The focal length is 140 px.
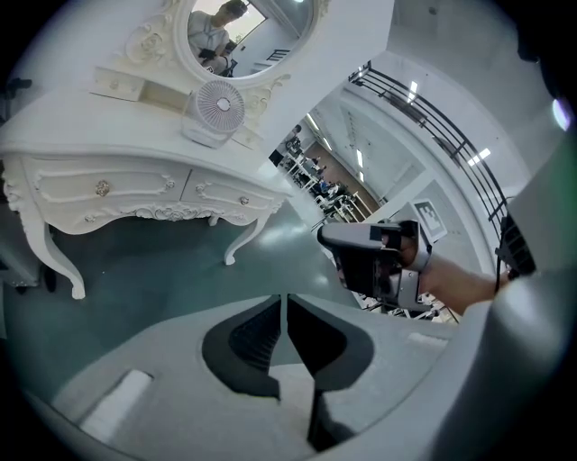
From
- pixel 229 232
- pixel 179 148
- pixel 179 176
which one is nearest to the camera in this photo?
pixel 179 148

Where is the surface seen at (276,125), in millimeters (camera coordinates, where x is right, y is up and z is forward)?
(-57, 597, 672)

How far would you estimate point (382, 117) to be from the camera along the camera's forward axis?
159.4cm

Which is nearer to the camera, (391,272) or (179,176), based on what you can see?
(391,272)

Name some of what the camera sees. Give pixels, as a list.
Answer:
- drawer fronts (103, 187)

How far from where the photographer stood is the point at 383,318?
0.060 metres

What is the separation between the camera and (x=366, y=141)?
8.982 ft

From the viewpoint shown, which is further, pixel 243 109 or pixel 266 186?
pixel 266 186

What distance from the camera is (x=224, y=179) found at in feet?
1.105

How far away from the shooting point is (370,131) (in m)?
2.267

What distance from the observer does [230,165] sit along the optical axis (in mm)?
314

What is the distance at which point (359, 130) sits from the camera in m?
2.583

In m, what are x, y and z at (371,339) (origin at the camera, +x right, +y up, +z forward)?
(0.039, -0.051, 0.046)

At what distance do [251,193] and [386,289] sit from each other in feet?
1.406

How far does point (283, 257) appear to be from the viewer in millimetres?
1435

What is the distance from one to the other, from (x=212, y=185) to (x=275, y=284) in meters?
0.984

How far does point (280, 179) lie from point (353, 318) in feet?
1.876

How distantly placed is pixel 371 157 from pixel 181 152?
13.817 feet
